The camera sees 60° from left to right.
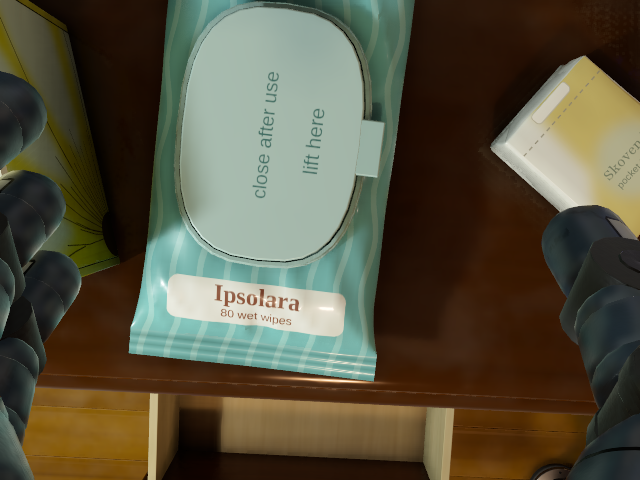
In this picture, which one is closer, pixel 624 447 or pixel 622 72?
pixel 624 447

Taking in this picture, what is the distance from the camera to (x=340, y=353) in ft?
0.828

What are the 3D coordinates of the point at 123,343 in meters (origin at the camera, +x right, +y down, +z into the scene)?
(-0.098, 0.051, 0.274)

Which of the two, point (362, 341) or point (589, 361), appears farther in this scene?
point (362, 341)

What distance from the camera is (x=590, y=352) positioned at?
0.342 ft

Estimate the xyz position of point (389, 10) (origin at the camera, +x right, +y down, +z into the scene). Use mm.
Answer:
(28, -93, 224)

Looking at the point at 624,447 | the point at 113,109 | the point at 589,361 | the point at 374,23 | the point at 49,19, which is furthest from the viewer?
the point at 113,109

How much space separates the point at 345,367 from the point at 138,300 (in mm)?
98

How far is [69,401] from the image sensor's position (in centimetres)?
96.5

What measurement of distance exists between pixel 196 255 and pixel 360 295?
2.79 inches

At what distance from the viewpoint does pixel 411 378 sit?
0.904 ft

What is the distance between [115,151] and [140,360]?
10.3cm

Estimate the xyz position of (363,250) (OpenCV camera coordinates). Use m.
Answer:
(0.018, 0.004, 0.232)

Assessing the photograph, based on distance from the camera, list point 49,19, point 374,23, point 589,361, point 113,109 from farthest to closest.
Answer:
1. point 113,109
2. point 49,19
3. point 374,23
4. point 589,361

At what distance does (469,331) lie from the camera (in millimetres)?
274

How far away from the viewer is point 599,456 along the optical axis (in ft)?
0.256

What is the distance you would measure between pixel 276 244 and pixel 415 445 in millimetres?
770

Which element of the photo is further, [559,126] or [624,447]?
[559,126]

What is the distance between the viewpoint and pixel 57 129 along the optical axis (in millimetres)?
230

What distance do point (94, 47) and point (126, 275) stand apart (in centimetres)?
11.0

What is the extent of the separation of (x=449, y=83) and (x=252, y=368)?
16.9 centimetres

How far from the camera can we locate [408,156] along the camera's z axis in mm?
266

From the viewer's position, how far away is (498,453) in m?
0.972
